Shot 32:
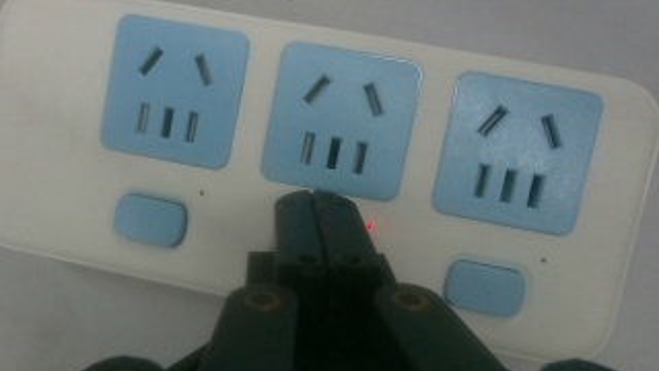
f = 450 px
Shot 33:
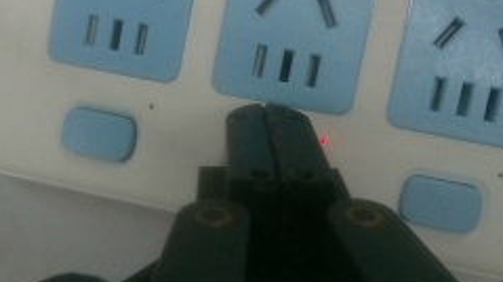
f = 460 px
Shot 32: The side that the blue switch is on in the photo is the left.
